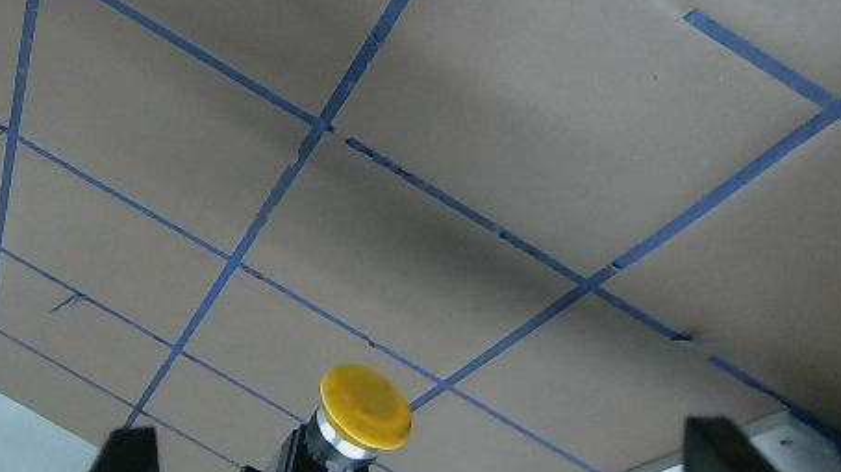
Which way, and how far, should the hand shift sideways to be centered on the cap? (Unit: cm)
0.7 centimetres to the left
If the end effector travels 19 centimetres straight along where it's pointed, does it stop short of the cap?
yes
